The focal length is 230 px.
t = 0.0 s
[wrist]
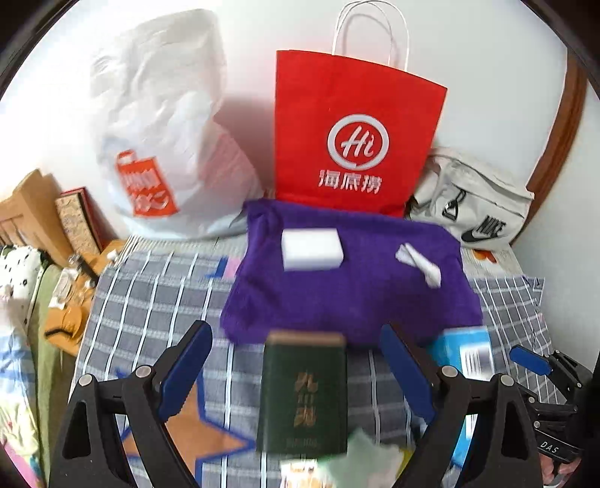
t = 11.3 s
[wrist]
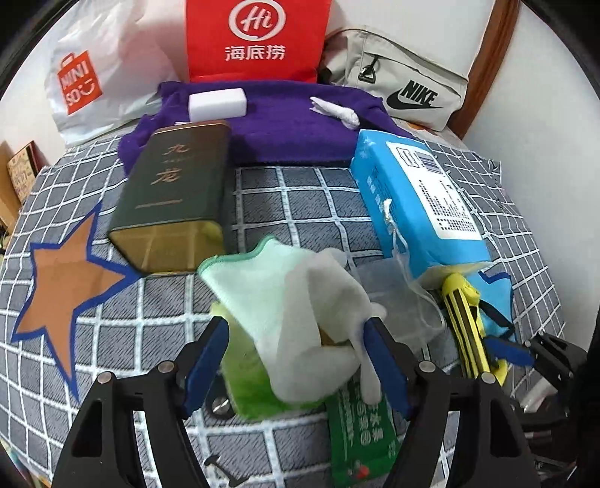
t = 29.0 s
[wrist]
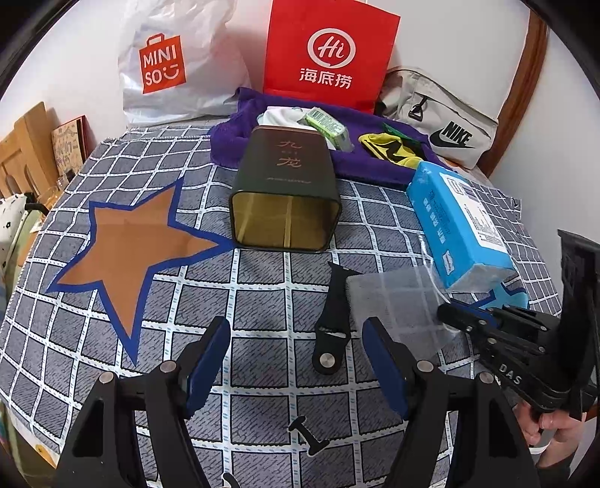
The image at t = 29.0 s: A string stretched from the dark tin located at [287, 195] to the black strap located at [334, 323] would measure 9.7cm.
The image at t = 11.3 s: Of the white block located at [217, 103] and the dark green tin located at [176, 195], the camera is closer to the dark green tin.
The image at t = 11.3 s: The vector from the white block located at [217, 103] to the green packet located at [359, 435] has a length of 38.1cm.
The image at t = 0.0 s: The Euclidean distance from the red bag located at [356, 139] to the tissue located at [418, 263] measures 20.3cm.
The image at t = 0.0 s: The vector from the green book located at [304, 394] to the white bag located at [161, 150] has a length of 27.6cm.
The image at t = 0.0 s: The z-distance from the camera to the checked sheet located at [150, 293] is 28.0cm.
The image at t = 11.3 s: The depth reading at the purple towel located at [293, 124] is 27.8cm.
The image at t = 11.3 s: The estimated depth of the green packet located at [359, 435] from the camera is 11.5cm.
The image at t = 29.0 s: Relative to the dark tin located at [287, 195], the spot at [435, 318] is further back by 3.0cm.
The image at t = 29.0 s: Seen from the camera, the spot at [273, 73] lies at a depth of 31.9cm.
